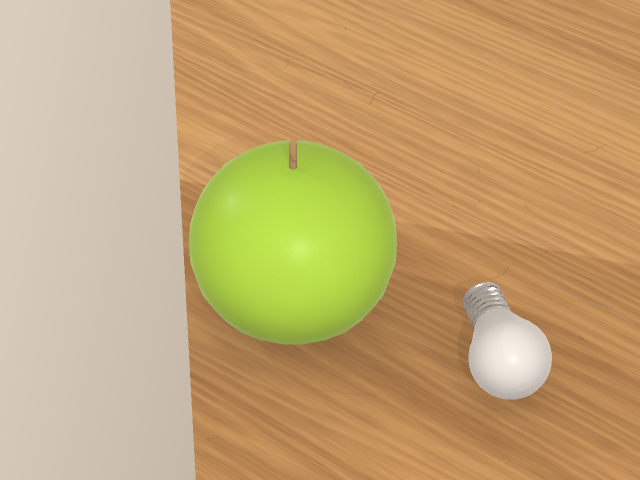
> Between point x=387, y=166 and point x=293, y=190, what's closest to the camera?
point x=293, y=190
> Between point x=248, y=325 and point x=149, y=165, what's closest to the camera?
point x=149, y=165
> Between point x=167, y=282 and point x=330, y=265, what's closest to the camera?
point x=167, y=282
